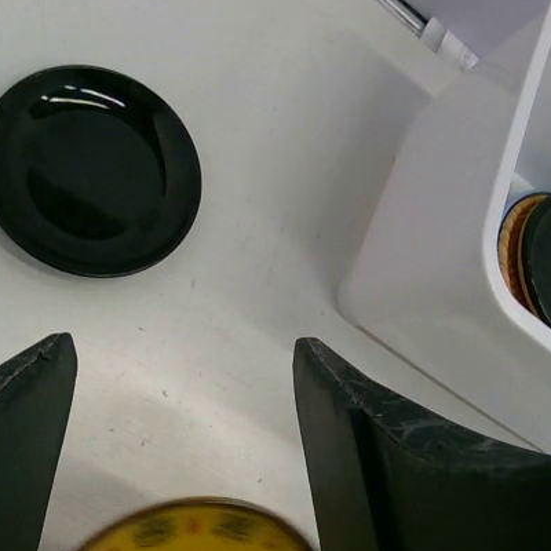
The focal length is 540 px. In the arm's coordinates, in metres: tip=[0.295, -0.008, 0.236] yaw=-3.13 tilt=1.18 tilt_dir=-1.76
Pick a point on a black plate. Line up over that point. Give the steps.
Black plate: pixel (91, 164)
Where the gripper would land: (49, 391)
Error right in the picture: about 0.015 m
Error up in the picture: about 0.153 m
Picture right, in the arm's axes = (cos(yaw), sin(yaw)) = (cos(-3.13), sin(-3.13)) = (-1.000, -0.012)
Picture up, in the arm's axes = (-sin(yaw), cos(yaw)) = (0.012, -1.000)
Move = error right * picture right + error up * picture up = 0.015 * (-1.000, -0.012) + 0.153 * (0.012, -1.000) = (-0.013, -0.153) m
Goal = tip + move = (0.295, -0.008) + (-0.013, -0.153) = (0.282, -0.161) m
Length of the move = sqrt((-0.013)^2 + (-0.153)^2) = 0.154 m
Already lined up (within 0.02 m)? 0.154 >= 0.02, so no
